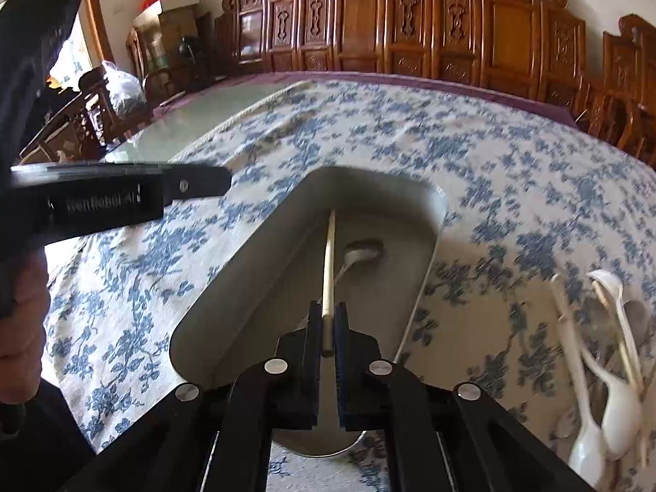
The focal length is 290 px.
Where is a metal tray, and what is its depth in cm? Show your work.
Location: (260, 297)
Opposite edges: (252, 235), (399, 354)
Size in the image = sqrt((399 - 252)**2 + (354 - 235)**2) = 189 px
Physical size ~ 13.3 cm
Depth = focal length * physical size / size in the image = 290 * 13.3 / 189 = 20.4 cm
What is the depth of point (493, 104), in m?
0.50
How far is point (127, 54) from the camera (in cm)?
130.6
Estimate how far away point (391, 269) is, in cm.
23.0
